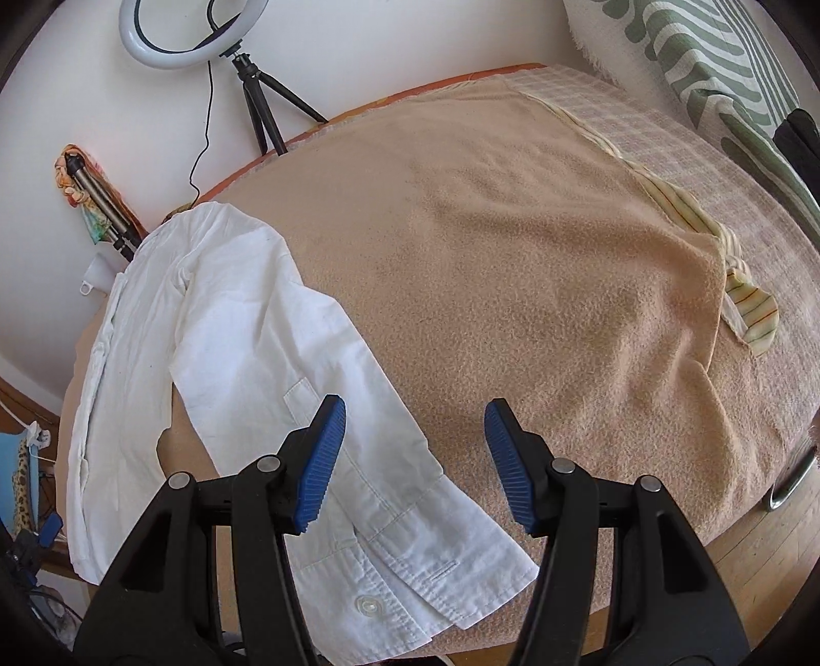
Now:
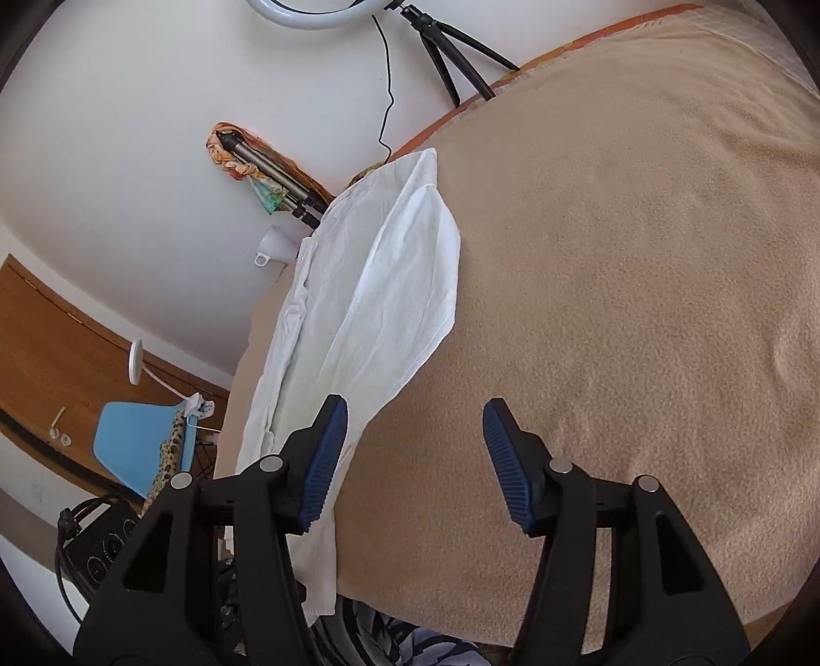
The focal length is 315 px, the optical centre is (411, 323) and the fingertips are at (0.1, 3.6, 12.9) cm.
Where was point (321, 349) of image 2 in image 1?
[117, 388]
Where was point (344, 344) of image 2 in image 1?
[133, 385]
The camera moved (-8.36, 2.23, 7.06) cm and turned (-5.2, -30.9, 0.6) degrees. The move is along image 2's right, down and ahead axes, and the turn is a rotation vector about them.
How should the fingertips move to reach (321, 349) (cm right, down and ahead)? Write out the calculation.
Same point in image 1: (117, 388)
Lens distortion: too large to triangulate
Depth ≈ 34.2 cm
Right of the camera ≈ -10.1 cm
Down from the camera ≈ 3.0 cm
From the fingertips = (right, down, depth) - fingertips = (-10.1, 3.0, 34.2) - (0.1, 3.6, 12.9) = (-10.2, -0.6, 21.3) cm
Would closing now pinch that exact spot? no
